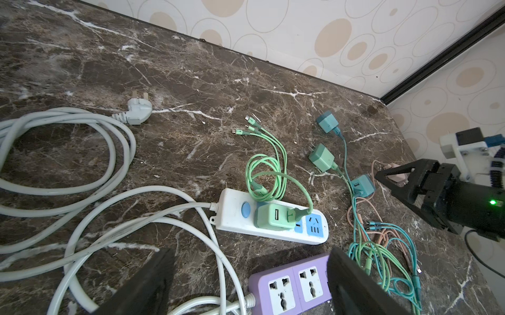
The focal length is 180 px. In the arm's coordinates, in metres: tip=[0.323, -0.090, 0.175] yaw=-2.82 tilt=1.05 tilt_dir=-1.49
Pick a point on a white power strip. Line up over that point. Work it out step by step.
White power strip: pixel (234, 219)
Going straight down, the gripper lands at: (197, 266)
Offset right in the image ≈ 0.038 m
Offset up in the image ≈ 0.051 m
Image right, in the arm's axes = (cos(yaw), sin(yaw)) = (cos(-2.82), sin(-2.82)) = (-0.949, -0.316)
Image up, in the arm's axes = (-sin(yaw), cos(yaw)) = (0.316, -0.949)
Move = offset right * image right + offset up * image up = 0.038 * (-0.949, -0.316) + 0.051 * (0.316, -0.949) = (-0.020, -0.060) m
Target = tip + move = (0.323, -0.090) + (-0.020, -0.060) = (0.303, -0.150) m
Length of the move = sqrt((-0.020)^2 + (-0.060)^2) = 0.063 m
Lined up before the move (within 0.02 m)? 0.063 >= 0.02, so no
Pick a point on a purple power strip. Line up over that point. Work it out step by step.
Purple power strip: pixel (288, 289)
Going straight down, the gripper lands at: (197, 266)
Offset right in the image ≈ 0.116 m
Offset up in the image ≈ -0.026 m
Image right, in the arm's axes = (cos(yaw), sin(yaw)) = (cos(-2.82), sin(-2.82)) = (-0.949, -0.316)
Image up, in the arm's axes = (-sin(yaw), cos(yaw)) = (0.316, -0.949)
Move = offset right * image right + offset up * image up = 0.116 * (-0.949, -0.316) + (-0.026) * (0.316, -0.949) = (-0.118, -0.012) m
Target = tip + move = (0.323, -0.090) + (-0.118, -0.012) = (0.205, -0.102) m
Length of the move = sqrt((-0.118)^2 + (-0.012)^2) = 0.119 m
Lined up before the move (within 0.02 m)? 0.119 >= 0.02, so no
